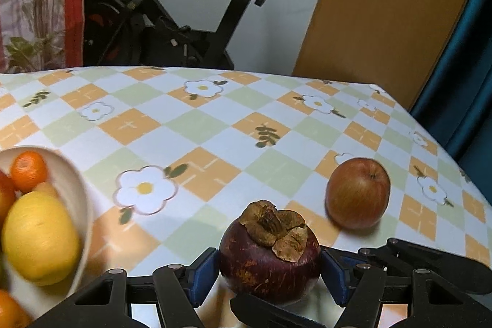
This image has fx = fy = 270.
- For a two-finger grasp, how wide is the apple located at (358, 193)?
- 57 millimeters.
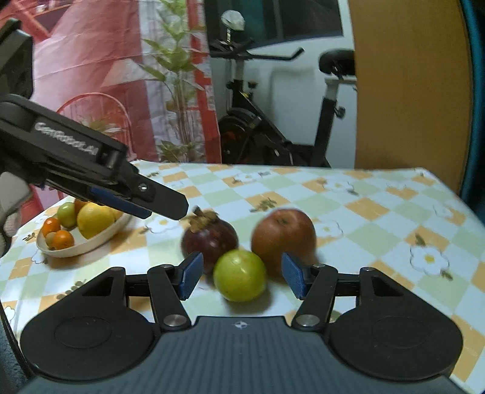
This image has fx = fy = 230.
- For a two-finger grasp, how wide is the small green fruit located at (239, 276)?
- 44 millimeters.
